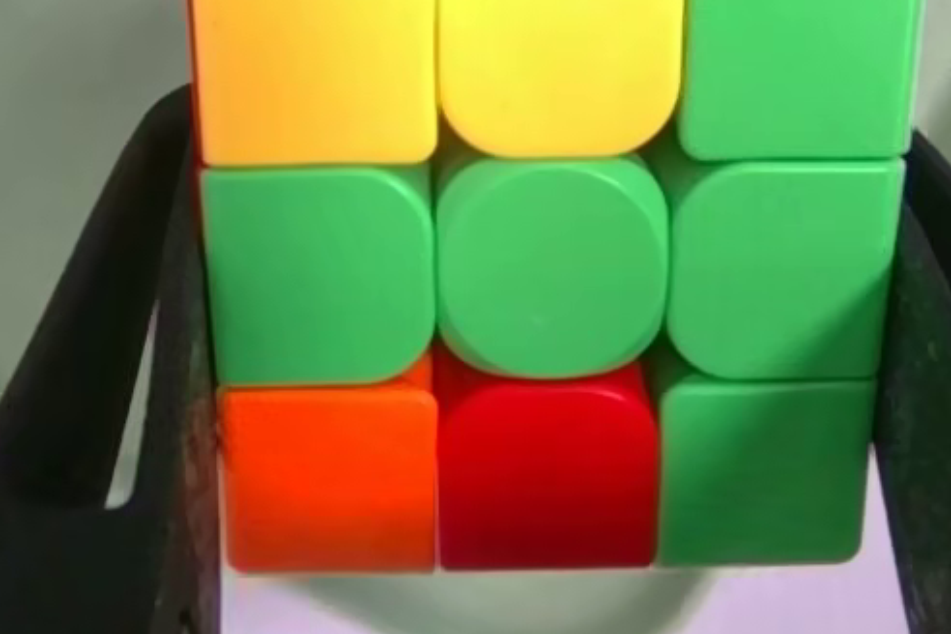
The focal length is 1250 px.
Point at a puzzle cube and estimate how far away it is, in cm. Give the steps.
Pixel: (551, 238)
Opposite edges: (201, 224), (899, 209)
Size in pixels = √((899 − 201)² + (224 − 209)²) = 698 px
Actual size ≈ 6.0 cm
Distance = focal length × actual size ÷ size in pixels = 1250 × 6.0 ÷ 698 = 10.7 cm
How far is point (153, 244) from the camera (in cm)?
10.7
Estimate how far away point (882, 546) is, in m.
0.23
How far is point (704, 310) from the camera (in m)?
0.11
